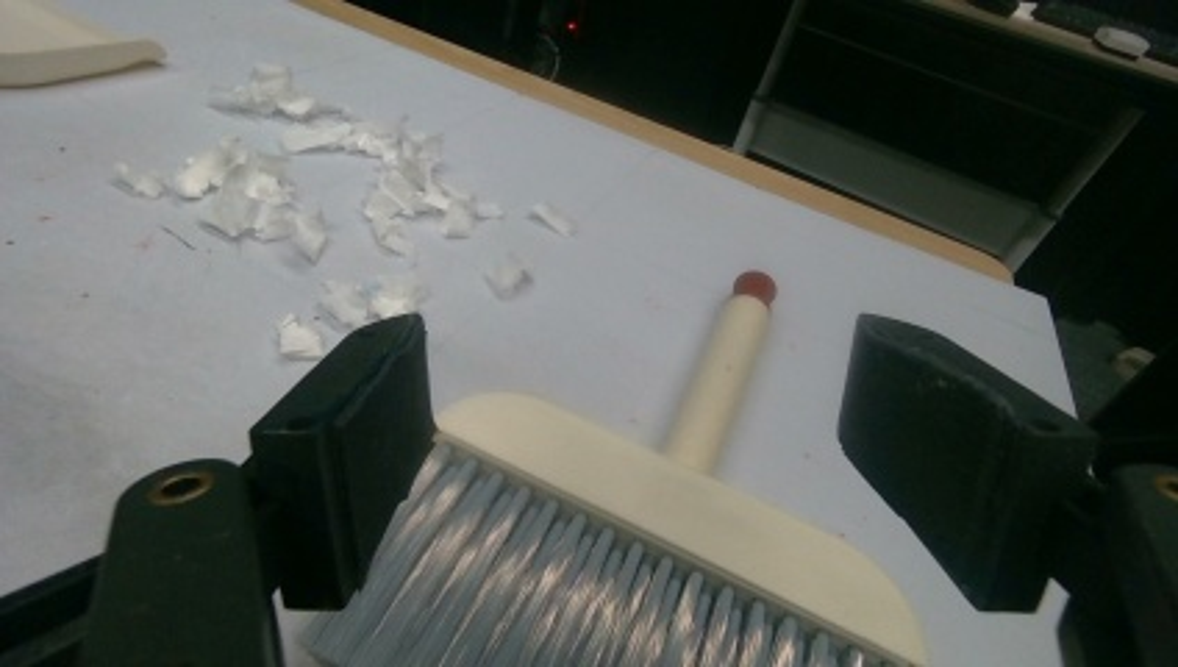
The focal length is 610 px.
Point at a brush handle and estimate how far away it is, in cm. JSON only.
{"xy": [709, 407], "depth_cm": 24.7}
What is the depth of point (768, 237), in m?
0.39
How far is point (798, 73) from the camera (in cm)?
153.5
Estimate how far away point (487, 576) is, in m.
0.18
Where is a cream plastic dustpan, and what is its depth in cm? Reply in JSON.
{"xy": [79, 48], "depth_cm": 34.1}
